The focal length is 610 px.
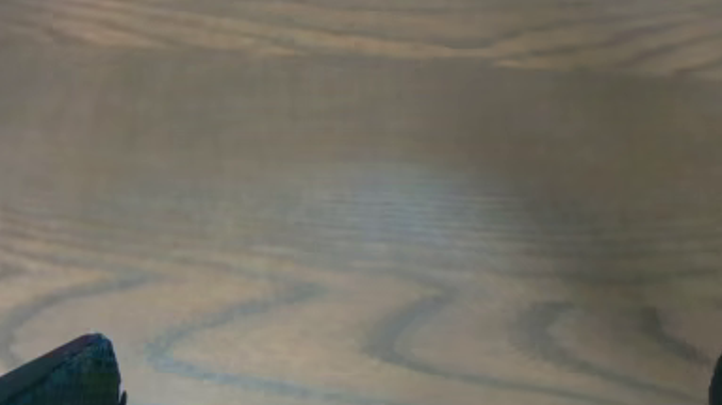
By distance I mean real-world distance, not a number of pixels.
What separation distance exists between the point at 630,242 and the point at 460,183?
0.120 m

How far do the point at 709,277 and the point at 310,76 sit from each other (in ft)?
1.024

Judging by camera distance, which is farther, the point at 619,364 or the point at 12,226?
the point at 12,226

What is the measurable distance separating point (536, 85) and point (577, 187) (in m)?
0.086

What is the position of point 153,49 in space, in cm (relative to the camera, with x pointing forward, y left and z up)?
(47.5, 15.8, 11.8)

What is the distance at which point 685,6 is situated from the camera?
1.539ft

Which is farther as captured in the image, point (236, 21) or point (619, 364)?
point (236, 21)

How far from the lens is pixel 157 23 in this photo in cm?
48.4

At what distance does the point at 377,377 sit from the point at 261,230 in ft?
0.401

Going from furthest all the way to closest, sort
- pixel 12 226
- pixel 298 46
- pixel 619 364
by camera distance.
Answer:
1. pixel 298 46
2. pixel 12 226
3. pixel 619 364

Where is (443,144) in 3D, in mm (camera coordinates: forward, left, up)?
(433, -60, 42)

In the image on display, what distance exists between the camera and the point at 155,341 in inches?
15.45

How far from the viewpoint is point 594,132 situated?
430 mm

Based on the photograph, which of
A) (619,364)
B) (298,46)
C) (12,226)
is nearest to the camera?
(619,364)

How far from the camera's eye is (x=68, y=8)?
1.620ft

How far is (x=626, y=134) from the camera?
42.8 cm

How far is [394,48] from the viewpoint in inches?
18.35

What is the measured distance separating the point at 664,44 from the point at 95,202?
43.7 cm

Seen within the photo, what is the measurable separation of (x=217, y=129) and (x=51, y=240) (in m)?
0.130

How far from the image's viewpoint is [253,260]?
0.408m

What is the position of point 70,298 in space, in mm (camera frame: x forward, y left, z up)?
(406, 183, -60)

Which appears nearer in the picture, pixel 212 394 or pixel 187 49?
pixel 212 394

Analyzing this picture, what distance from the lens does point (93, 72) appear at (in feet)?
1.542
